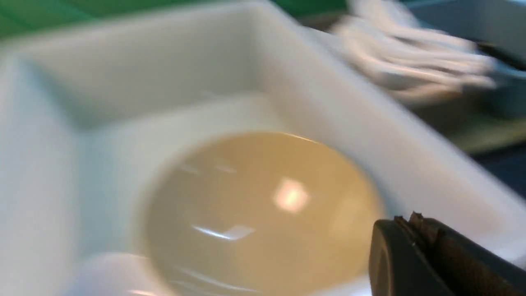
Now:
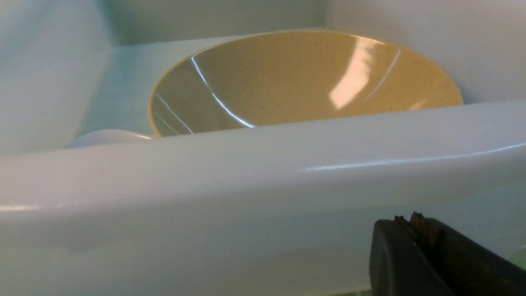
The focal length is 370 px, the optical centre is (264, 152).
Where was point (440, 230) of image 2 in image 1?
on the gripper
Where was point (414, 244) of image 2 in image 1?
on the gripper
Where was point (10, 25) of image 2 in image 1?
out of view
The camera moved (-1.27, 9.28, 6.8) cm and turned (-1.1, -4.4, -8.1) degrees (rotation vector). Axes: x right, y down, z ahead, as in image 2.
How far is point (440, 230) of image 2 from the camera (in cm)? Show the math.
In image 1: it moves with the camera, so can't triangulate
Estimated depth ≈ 10.4 cm
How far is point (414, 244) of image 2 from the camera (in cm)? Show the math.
In image 1: it moves with the camera, so can't triangulate
Estimated depth ≈ 9.8 cm
